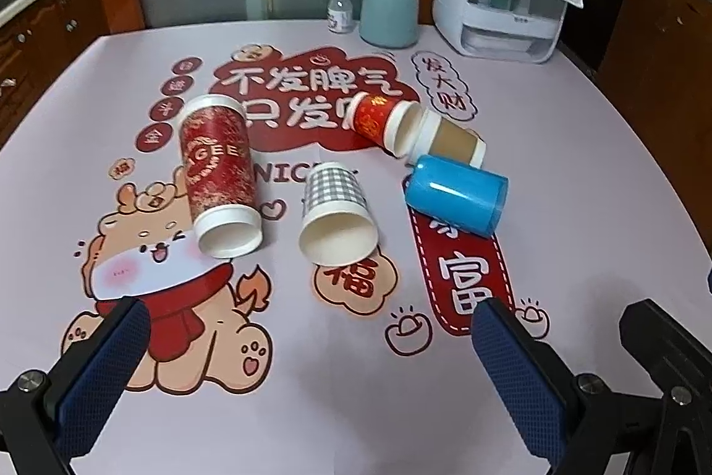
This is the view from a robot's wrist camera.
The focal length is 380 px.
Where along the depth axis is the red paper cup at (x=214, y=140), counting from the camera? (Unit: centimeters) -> About 37 cm
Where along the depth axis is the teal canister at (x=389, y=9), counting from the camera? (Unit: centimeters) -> About 61 cm
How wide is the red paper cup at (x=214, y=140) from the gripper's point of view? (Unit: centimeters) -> About 7 cm
